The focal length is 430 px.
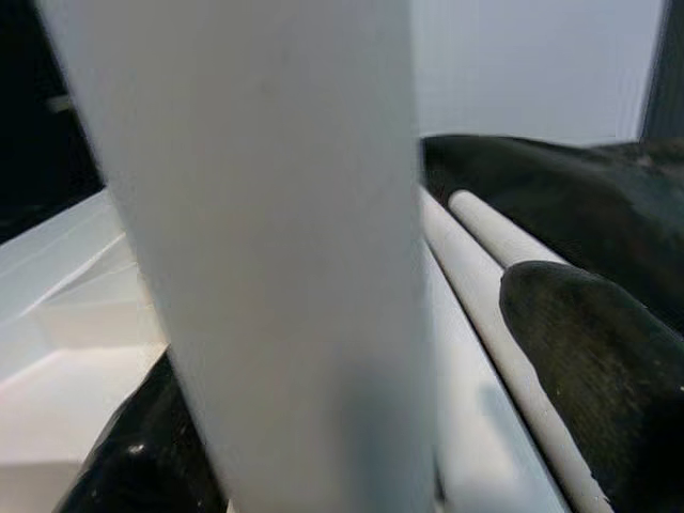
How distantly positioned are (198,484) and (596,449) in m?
0.06

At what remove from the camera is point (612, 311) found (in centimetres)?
6.8

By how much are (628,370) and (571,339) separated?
11 mm

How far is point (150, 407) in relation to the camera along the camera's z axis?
6.2cm

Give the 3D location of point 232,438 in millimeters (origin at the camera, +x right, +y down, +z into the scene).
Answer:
(-17, 29, 66)

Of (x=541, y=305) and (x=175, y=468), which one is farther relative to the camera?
(x=541, y=305)

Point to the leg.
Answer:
(278, 257)

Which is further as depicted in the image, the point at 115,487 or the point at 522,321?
the point at 522,321

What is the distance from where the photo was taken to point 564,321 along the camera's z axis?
0.07m

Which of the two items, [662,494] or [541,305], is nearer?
[662,494]

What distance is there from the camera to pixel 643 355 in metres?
0.06

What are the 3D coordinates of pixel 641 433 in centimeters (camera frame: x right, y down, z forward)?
(4.0, 2.4, 5.7)

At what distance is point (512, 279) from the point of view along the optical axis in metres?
0.09

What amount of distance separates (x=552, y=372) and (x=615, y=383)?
12mm

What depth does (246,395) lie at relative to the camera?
0.204 ft

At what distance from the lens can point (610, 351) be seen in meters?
0.07

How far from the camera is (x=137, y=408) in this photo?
0.203 ft
